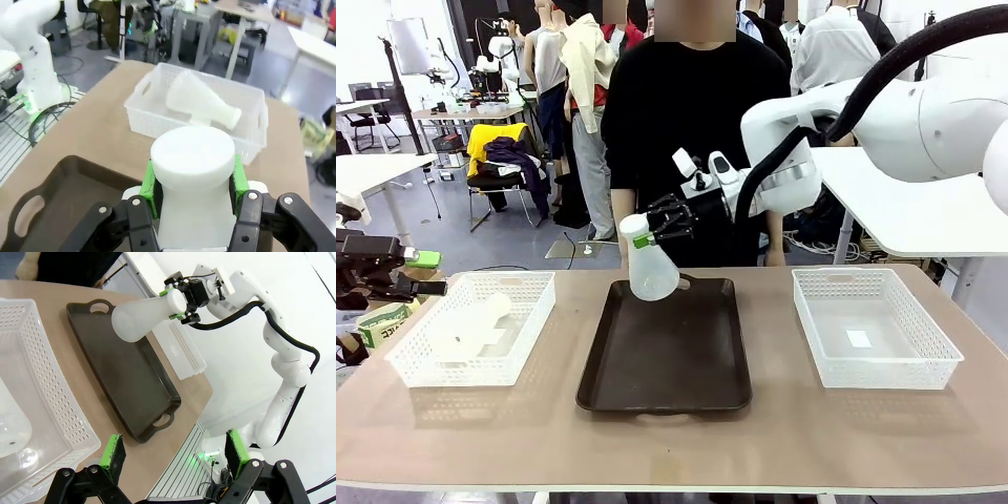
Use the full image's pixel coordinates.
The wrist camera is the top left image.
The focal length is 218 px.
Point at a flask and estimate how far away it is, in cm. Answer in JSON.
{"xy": [200, 106], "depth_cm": 48.5}
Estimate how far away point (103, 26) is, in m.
2.374
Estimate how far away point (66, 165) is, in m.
0.344
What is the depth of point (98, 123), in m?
0.465
